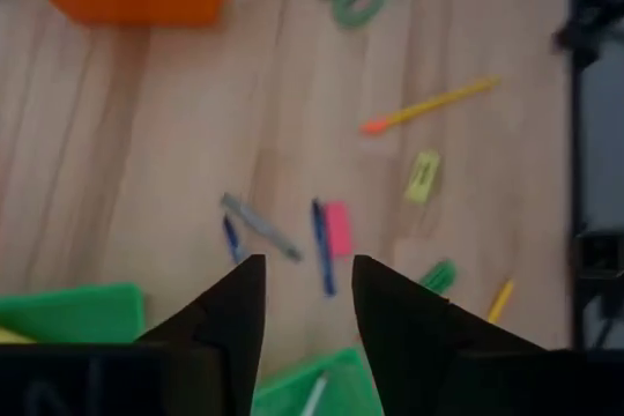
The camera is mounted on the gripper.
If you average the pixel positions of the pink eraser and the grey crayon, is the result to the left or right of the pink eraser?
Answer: left
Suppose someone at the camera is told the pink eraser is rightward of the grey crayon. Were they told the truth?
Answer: yes
